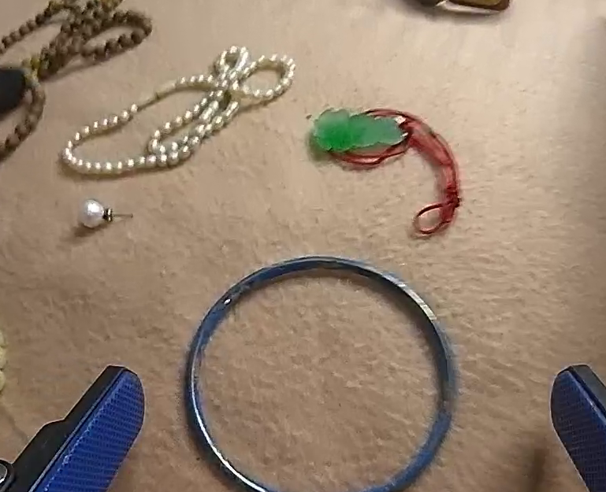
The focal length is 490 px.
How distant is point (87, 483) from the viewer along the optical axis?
83mm

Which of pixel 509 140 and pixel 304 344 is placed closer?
pixel 304 344

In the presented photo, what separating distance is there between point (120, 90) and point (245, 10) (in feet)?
0.24

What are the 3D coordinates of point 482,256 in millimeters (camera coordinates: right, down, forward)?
(53, 3, 136)

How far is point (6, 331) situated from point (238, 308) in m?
0.08

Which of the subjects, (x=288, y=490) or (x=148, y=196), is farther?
(x=148, y=196)

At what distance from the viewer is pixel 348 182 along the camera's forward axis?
153 mm

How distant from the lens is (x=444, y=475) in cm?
10.6

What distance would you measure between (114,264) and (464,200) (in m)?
0.11

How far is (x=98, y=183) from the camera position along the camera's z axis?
0.16 metres

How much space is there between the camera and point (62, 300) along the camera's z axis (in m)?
0.14

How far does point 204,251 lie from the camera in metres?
0.14

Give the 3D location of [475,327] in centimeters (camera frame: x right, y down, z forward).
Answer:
(4.7, 2.3, 12.5)

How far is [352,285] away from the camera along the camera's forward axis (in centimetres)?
13.5

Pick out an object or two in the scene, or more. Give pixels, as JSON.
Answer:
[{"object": "blue bangle", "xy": [319, 383]}]

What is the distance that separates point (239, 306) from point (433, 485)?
70 millimetres

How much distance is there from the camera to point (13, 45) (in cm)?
22.0

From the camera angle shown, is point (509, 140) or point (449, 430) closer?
point (449, 430)
